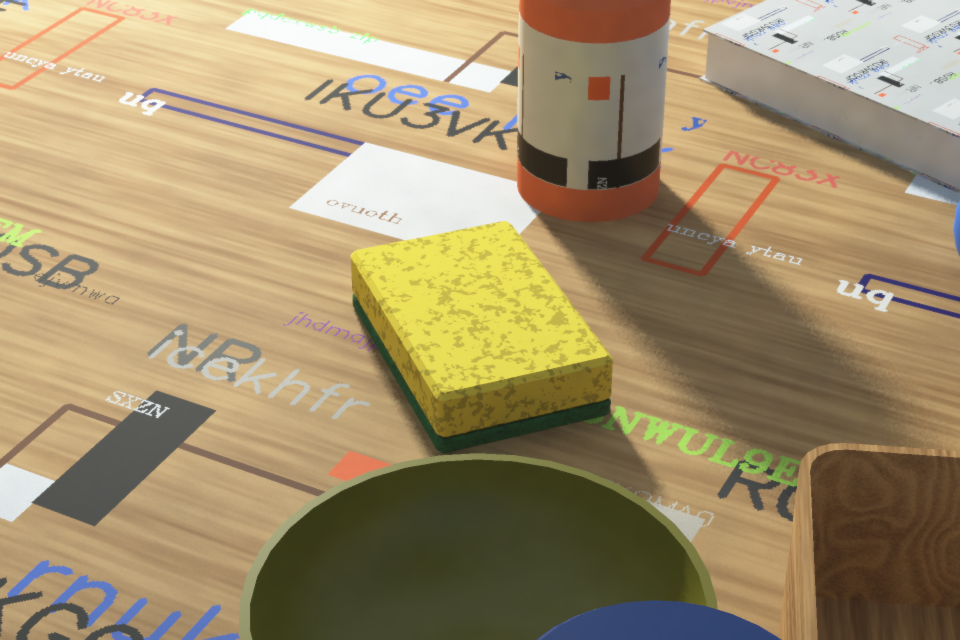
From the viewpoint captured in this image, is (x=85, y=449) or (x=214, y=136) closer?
(x=85, y=449)

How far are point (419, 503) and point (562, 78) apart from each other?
221mm

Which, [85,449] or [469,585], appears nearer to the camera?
[469,585]

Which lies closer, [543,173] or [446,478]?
[446,478]

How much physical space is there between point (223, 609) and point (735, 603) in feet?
0.514

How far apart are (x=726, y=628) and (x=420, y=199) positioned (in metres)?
0.410

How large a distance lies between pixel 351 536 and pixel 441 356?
9.6cm

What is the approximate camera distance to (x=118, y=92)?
0.856 m

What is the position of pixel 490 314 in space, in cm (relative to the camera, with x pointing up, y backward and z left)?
(0.2, -66.3, -0.4)

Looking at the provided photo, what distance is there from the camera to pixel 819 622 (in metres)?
0.566

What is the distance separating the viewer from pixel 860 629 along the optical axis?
22.19 inches

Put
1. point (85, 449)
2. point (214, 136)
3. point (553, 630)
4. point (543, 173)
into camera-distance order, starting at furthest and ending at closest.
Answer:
point (214, 136)
point (543, 173)
point (85, 449)
point (553, 630)

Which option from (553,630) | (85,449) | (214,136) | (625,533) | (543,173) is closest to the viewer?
(553,630)

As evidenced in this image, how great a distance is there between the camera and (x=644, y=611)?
1.298 feet

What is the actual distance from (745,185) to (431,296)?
178 millimetres

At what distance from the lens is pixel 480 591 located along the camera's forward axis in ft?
1.878

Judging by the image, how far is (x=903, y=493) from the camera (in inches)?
21.62

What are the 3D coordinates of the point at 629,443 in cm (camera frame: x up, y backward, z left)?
(-4.2, -64.3, -5.1)

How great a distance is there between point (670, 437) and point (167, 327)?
0.193 m

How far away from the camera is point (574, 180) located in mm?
753

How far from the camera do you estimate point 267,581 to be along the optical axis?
0.536m

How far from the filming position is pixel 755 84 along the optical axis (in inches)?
33.23

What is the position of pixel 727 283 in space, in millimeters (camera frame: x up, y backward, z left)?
(14, -725, -95)
